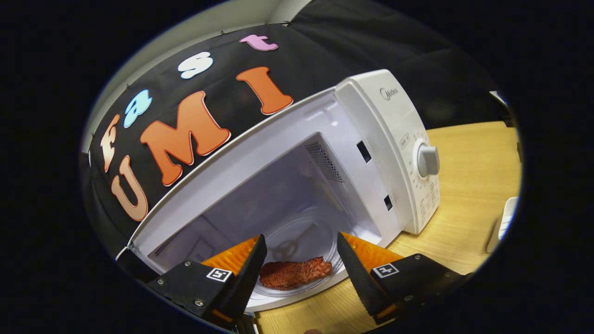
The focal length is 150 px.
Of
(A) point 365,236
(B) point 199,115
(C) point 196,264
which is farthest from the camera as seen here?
(B) point 199,115

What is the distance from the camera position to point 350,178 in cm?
12.6

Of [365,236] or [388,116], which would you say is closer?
[388,116]

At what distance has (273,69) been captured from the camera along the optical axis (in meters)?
0.600

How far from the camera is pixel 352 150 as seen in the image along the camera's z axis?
12.1cm

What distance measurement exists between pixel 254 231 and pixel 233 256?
0.255 meters

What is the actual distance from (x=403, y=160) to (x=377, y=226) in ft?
0.293

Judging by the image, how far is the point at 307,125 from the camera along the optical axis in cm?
11.3

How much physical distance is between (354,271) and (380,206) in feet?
0.276

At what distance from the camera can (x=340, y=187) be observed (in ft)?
0.518

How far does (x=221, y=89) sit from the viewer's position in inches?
20.28

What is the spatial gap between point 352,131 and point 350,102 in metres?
0.028

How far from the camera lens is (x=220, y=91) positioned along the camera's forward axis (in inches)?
20.22

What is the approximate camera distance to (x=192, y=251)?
0.192 meters

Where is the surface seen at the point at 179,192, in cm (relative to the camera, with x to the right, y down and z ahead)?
(-9.8, 2.1, 9.3)

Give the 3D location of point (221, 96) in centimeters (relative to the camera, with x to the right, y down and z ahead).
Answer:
(-33.8, -37.3, 51.8)

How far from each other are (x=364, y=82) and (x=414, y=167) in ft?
0.335

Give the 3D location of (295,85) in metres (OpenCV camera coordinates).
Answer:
(-0.013, -0.488, 0.640)

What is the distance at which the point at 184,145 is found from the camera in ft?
1.540

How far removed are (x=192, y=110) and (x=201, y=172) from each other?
610 mm

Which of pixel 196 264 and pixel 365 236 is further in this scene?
pixel 365 236

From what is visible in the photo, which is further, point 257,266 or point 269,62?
point 269,62

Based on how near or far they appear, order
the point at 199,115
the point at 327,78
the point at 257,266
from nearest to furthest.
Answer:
the point at 257,266 → the point at 199,115 → the point at 327,78
